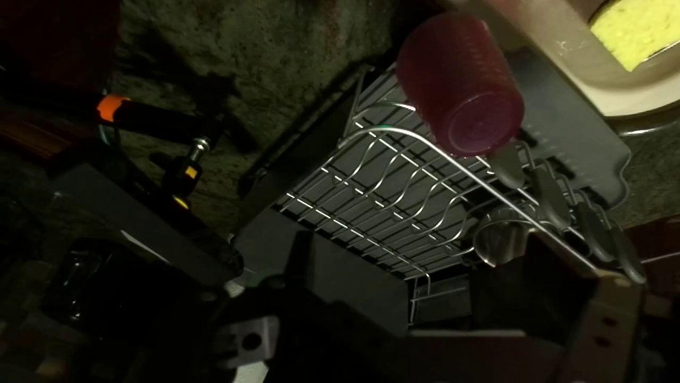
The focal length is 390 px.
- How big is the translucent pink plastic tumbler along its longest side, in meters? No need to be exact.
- 0.10 metres, roughly.
